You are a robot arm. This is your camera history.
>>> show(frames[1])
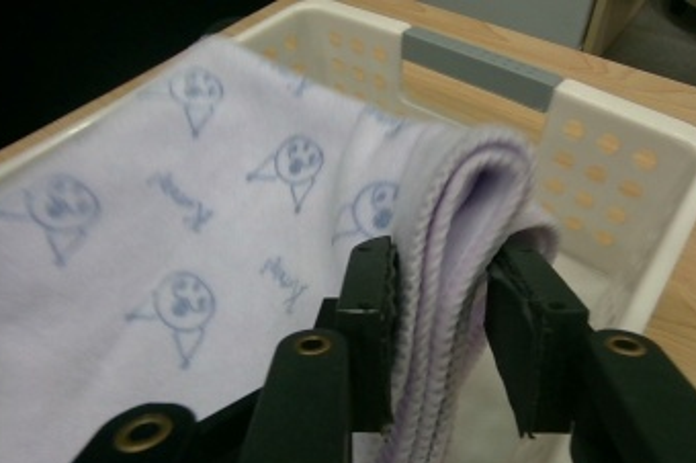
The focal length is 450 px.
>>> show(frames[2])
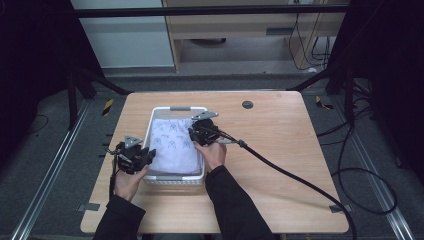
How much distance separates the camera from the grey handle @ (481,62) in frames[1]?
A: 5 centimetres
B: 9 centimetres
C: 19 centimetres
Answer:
C
